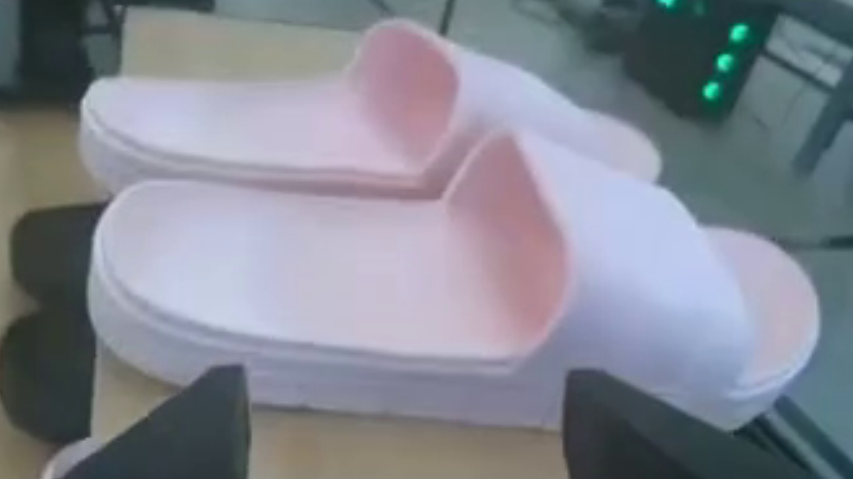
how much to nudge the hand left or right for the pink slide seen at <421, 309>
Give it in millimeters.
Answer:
23 to the right
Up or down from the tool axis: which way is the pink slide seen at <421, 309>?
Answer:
down
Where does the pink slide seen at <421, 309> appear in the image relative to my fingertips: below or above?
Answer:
above
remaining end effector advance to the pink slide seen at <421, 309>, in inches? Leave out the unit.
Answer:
5.7
